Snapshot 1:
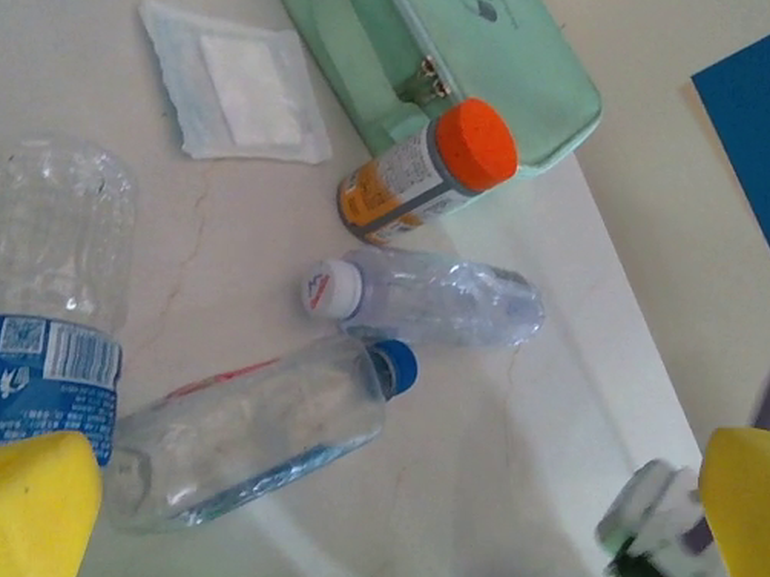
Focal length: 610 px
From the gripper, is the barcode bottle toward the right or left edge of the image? Left
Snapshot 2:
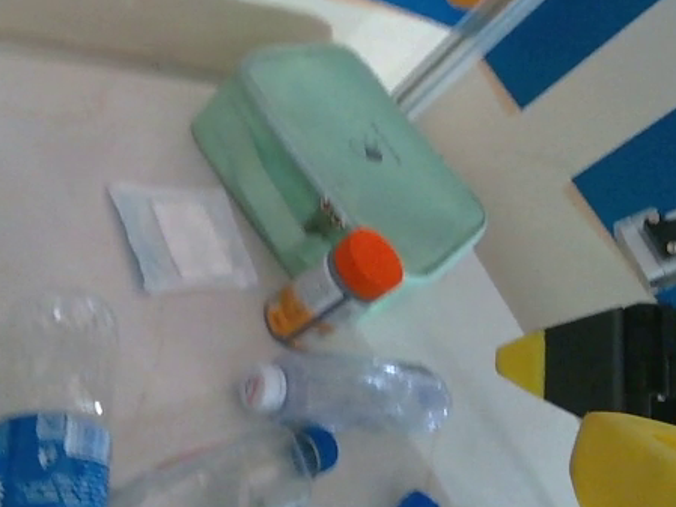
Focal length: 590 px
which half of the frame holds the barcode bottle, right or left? Left
